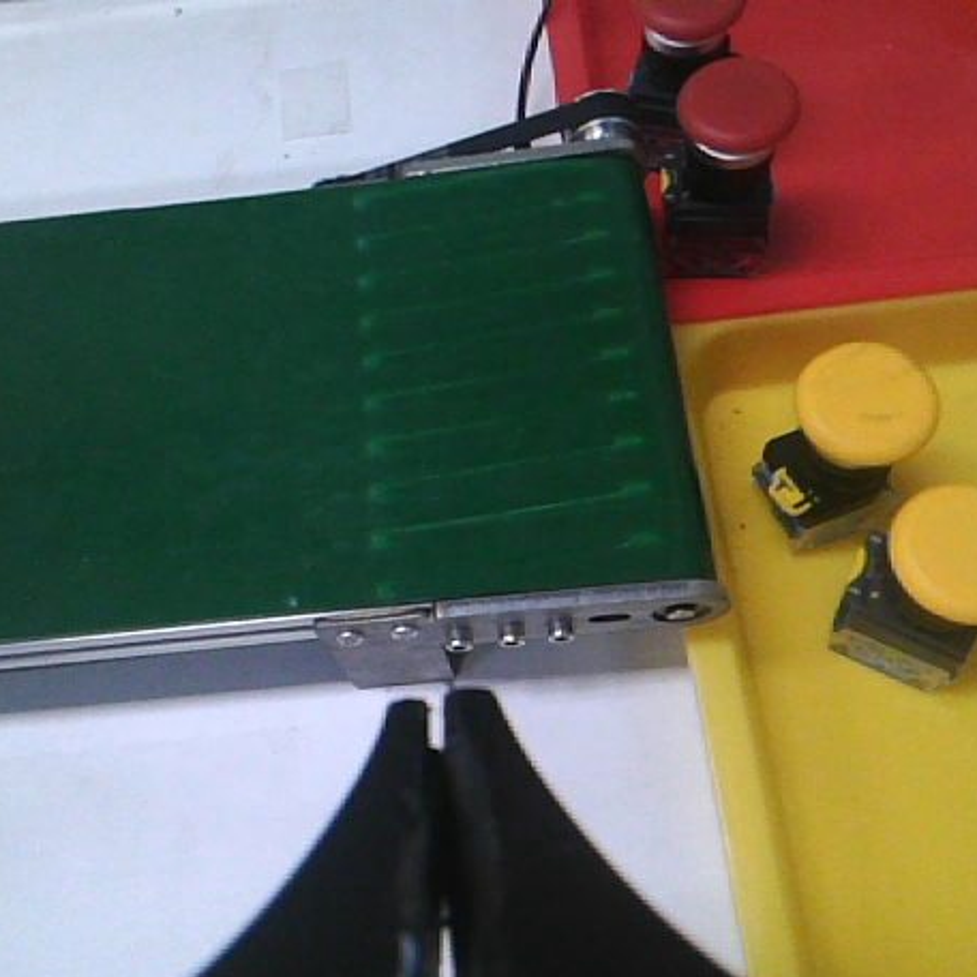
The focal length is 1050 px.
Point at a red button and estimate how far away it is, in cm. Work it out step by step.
Location: (742, 106)
Endpoints: (678, 107), (798, 107)
Span in pixels = 798 - 678 = 120 px
True span: about 3.7 cm
Depth = focal length * true span / span in pixels = 1050 * 3.7 / 120 = 32.4 cm
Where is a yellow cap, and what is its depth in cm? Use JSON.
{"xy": [969, 555], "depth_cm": 27.0}
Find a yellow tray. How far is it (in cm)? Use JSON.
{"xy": [926, 840], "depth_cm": 31.2}
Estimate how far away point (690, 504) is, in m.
0.29
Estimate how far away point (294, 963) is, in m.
0.07
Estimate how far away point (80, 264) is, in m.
0.35
